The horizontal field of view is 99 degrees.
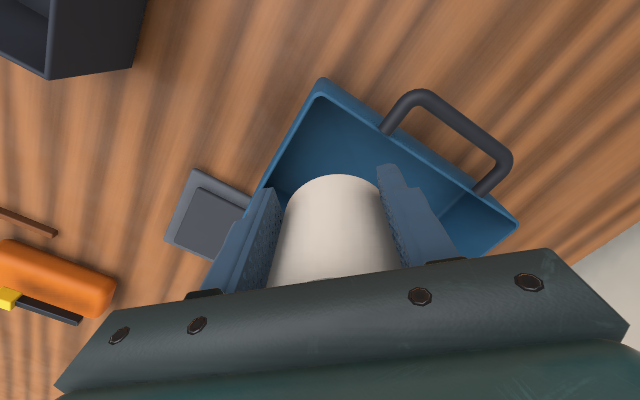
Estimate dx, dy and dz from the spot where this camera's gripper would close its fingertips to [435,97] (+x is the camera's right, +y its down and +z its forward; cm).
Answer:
(7.6, -6.7, 3.9)

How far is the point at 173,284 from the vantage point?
0.43 meters

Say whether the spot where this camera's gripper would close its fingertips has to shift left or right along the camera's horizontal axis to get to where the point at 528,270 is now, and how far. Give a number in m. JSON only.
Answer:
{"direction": "right", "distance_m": 0.038}

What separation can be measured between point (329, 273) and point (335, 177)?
0.239ft

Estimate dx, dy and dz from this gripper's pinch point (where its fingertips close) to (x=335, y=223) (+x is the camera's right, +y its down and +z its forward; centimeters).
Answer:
(0.2, 1.4, -3.6)

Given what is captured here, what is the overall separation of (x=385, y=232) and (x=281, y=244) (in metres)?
0.05

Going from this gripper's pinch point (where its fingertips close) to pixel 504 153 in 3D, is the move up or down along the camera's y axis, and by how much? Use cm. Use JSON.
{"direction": "up", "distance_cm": 3.1}

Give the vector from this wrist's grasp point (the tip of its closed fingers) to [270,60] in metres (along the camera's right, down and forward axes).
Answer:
(-0.052, -0.132, 0.115)

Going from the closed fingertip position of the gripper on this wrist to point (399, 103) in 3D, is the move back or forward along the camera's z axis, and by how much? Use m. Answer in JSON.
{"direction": "forward", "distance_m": 0.043}

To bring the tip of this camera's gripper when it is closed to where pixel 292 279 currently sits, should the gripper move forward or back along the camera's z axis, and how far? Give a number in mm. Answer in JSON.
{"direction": "back", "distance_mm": 56}

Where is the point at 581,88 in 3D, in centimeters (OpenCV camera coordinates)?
(25.9, -11.1, 27.2)

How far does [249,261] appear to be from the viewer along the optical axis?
104 mm

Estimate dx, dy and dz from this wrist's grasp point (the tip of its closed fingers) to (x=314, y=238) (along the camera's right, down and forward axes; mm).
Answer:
(-6, 20, -42)

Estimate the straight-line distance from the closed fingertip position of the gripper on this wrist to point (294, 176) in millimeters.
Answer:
180

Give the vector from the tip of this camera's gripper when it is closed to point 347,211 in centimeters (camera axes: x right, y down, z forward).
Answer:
(0.8, 1.0, -2.8)

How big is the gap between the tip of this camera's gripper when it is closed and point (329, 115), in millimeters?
162

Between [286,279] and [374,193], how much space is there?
2.90 inches

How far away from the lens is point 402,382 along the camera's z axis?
43 millimetres

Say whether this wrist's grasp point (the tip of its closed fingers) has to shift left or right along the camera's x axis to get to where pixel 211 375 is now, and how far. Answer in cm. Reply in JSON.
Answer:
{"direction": "left", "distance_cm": 2.6}

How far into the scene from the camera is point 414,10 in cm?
24.4
